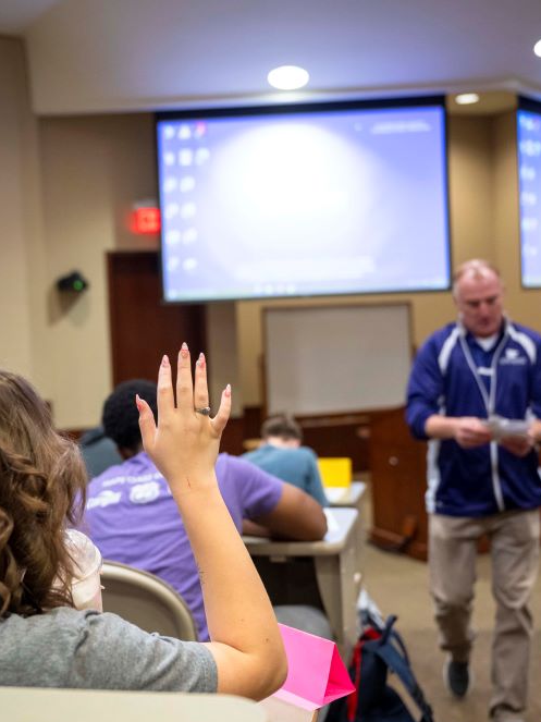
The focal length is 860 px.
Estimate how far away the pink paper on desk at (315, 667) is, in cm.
117.3
